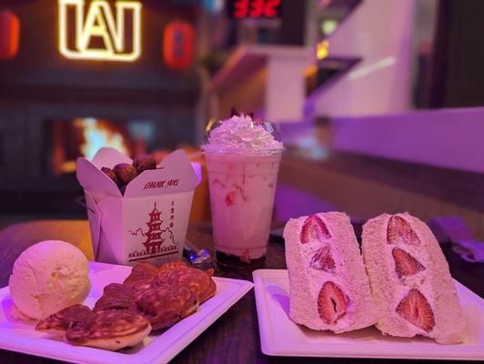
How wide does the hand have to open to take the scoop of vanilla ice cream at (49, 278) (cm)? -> 5.9 centimeters
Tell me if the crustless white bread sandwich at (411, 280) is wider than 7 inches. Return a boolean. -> False
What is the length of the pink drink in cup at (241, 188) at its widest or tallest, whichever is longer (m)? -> 0.160 meters
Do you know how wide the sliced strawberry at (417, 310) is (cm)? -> 2.4 centimeters
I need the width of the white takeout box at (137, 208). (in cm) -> 10.5 centimeters
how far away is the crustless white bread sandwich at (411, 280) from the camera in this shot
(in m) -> 0.669 meters
